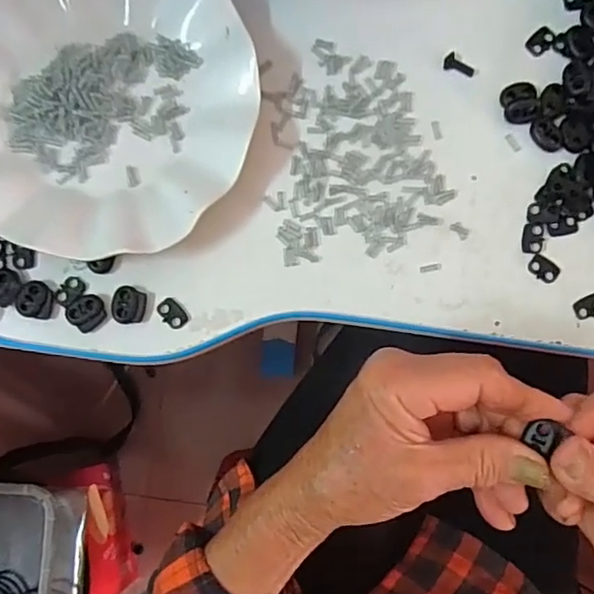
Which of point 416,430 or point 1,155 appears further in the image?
point 1,155

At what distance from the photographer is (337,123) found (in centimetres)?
36.8

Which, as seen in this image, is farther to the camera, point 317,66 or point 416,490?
point 317,66

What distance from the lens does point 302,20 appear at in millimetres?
383

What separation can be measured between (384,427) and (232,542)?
0.350 feet

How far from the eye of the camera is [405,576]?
41.0 cm

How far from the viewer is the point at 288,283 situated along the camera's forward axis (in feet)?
1.147

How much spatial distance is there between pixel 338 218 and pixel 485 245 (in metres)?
0.091

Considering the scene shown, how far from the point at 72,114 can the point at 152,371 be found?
0.703 metres

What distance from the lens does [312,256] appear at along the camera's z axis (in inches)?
13.86

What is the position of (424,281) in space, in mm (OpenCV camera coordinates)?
(77, -8, 347)

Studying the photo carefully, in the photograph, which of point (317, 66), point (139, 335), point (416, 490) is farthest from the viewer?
point (317, 66)

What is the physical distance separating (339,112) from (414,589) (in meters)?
0.340

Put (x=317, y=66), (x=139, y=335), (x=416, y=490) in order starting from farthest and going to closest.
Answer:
1. (x=317, y=66)
2. (x=139, y=335)
3. (x=416, y=490)

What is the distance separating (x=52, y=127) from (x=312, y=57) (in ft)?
0.527

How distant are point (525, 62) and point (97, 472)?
796 millimetres

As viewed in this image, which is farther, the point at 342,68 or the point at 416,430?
the point at 342,68

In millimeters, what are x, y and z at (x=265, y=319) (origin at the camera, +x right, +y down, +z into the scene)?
(-18, 15, 348)

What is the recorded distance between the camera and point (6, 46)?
1.229 feet

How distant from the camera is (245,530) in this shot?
0.279m

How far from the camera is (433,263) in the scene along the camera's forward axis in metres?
0.349

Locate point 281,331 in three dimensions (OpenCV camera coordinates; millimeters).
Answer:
(-25, 65, 995)

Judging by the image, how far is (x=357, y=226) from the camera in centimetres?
35.5
